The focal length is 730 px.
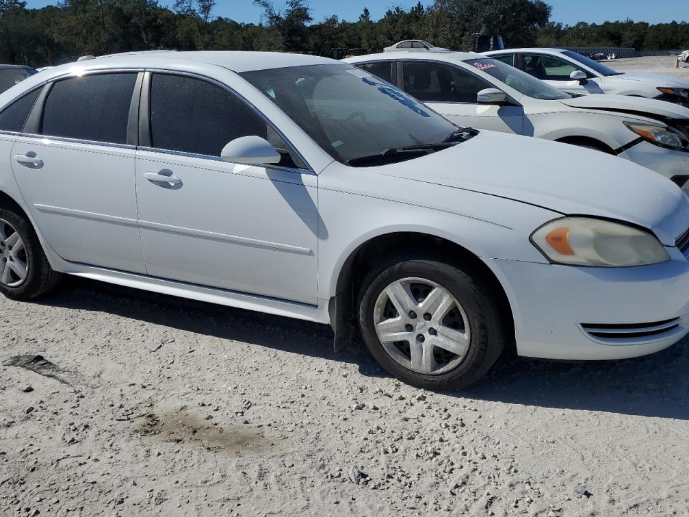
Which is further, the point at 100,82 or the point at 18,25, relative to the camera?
the point at 18,25

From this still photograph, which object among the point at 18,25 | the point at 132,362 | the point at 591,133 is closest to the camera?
the point at 132,362

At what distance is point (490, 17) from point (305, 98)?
60.4m

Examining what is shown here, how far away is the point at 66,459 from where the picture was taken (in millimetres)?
3209

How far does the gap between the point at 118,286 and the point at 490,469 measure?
11.3 ft

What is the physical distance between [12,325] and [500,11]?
6169 cm

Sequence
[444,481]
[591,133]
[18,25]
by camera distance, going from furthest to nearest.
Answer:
[18,25] > [591,133] > [444,481]

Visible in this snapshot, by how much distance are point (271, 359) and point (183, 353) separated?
21.2 inches

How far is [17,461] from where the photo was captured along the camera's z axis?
3.20m

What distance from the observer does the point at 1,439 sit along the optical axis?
3.39 metres

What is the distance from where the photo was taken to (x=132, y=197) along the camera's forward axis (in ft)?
14.1

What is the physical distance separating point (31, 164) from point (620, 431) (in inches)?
149

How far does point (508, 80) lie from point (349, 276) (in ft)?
15.5

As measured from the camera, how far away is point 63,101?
15.5 feet

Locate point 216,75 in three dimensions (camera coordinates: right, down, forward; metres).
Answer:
(-0.74, -1.06, 4.20)

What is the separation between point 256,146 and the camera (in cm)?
373

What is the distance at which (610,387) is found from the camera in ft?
12.4

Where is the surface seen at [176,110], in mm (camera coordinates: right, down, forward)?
(-991, -873, 4285)

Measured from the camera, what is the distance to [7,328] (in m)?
4.74

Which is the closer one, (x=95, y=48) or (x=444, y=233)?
(x=444, y=233)

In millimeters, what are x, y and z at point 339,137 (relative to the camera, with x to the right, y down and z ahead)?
(-27, -665, 4039)

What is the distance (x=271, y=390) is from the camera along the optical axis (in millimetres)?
3848

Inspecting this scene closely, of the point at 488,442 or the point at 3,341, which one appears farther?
the point at 3,341
